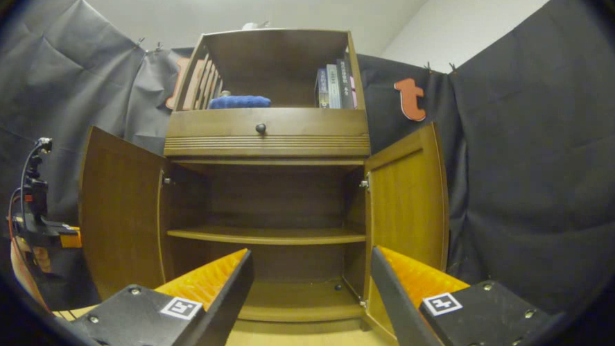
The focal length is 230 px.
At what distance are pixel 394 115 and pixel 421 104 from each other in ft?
0.729

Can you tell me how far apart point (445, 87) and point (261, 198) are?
1.294m

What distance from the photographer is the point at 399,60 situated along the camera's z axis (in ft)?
6.137

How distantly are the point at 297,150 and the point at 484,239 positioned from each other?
3.371 ft

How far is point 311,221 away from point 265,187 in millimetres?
230

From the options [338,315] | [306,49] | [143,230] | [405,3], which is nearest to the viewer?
[143,230]

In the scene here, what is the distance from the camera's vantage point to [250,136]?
0.539m

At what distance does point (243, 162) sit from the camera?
1.740 feet

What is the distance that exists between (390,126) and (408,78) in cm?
41.4

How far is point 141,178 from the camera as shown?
1.337ft

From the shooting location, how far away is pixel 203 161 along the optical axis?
0.522 meters

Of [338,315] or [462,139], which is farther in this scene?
[462,139]

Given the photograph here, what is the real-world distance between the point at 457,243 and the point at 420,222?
0.916 metres

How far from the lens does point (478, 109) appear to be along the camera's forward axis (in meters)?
0.905

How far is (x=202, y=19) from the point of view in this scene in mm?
1562

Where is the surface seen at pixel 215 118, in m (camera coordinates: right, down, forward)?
(-0.245, -0.161, 0.542)

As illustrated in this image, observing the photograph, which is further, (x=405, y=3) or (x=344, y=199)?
(x=405, y=3)

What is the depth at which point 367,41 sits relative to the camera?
2092 millimetres

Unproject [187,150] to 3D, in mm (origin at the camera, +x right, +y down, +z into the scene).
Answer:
(-311, -63, 513)

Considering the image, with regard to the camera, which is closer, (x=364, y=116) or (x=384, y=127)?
(x=364, y=116)

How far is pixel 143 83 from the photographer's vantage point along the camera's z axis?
0.782 metres

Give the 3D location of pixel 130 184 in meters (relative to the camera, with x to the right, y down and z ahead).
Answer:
(-0.384, 0.037, 0.368)

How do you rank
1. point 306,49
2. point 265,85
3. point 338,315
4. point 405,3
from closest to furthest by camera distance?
point 338,315 < point 306,49 < point 265,85 < point 405,3
